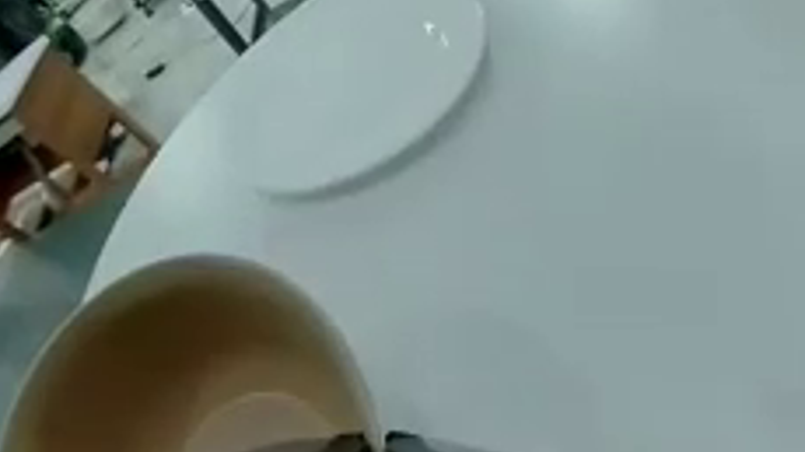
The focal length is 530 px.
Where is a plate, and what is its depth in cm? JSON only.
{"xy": [358, 96], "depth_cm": 26.7}
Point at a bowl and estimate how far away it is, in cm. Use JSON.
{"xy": [180, 369], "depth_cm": 14.2}
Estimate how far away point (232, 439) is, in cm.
14.2
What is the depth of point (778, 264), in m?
0.13
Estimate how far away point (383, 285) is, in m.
0.20
